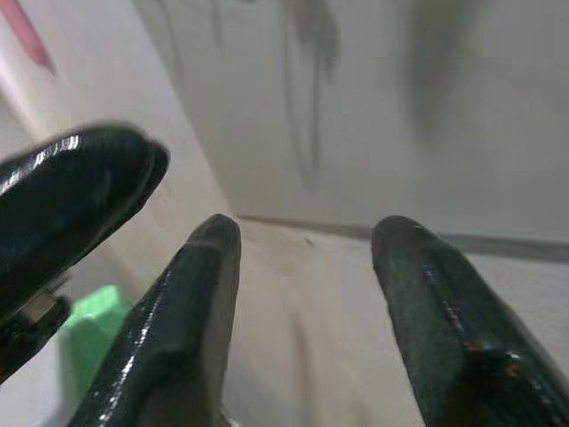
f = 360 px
Question: How far into the scene is the spot at [356, 219], counting from the camera? Roughly is fine.
Answer: 17 centimeters.

Question: Can you tell how far the spot at [306, 203] is from the camera? Roughly is fine.
Answer: 20 centimeters.

Question: Looking at this photo, what's the depth of the spot at [327, 211]? Roughly is fine.
Answer: 19 centimeters.

Question: Between the spot at [291, 220] and the spot at [327, 211], how far is it? Roughly is fine.
Answer: 4 centimeters.

Question: Estimate depth: the spot at [291, 220]. Roughly is fine.
Answer: 23 centimeters.

